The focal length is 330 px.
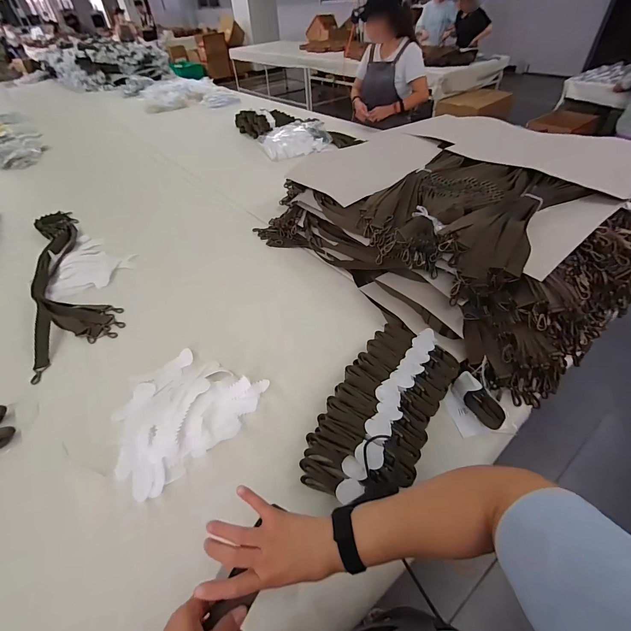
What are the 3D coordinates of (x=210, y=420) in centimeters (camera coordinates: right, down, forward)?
(-23.4, 23.4, 73.8)

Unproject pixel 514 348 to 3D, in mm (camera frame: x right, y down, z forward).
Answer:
(443, 74, 738)

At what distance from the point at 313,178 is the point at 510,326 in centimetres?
82.3

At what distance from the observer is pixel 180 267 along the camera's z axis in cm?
121.6

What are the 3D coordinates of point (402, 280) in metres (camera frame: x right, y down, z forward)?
(0.256, -0.104, 0.980)

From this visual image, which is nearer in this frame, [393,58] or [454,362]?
[454,362]

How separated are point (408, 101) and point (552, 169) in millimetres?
1162

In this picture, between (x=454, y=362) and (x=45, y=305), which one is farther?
(x=45, y=305)

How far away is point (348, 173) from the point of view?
1.192 meters

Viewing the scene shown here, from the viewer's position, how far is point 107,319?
3.353 feet

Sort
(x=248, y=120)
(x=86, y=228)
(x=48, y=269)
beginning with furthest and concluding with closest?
(x=248, y=120), (x=86, y=228), (x=48, y=269)

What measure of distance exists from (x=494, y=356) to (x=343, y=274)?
0.517m

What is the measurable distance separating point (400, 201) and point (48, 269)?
49.31 inches

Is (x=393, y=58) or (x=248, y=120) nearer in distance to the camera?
(x=393, y=58)

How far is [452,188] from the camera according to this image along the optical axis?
0.945 metres

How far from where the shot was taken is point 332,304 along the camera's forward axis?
0.995 metres

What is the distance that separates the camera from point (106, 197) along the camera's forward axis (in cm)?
192.3

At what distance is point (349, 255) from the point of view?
109.4 centimetres

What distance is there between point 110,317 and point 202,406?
514 mm

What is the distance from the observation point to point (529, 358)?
73.0 centimetres

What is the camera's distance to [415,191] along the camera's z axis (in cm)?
98.8

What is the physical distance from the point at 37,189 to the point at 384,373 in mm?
2276

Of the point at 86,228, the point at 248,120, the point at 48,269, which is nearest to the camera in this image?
the point at 48,269
